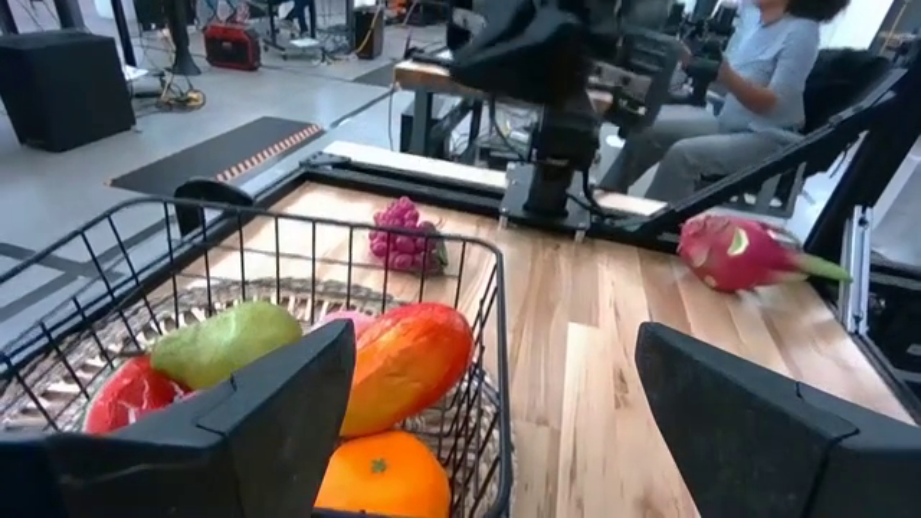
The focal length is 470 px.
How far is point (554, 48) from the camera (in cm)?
29.1
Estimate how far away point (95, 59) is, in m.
2.717
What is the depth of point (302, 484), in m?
0.079
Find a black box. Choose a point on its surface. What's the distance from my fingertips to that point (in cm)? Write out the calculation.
Where the fingertips would meet: pixel (506, 344), depth ≈ 11.0 cm
Black box: pixel (65, 94), depth ≈ 259.1 cm
Ahead = object depth - fingertip depth = 259.1 - 11.0 = 248.1 cm
Right of the fingertips ≈ -224.5 cm
Down from the fingertips ≈ -96.5 cm
Distance = √(ahead² + right² + down²) = √(248.1² + (-224.5)² + (-96.5)²) = 348.2 cm
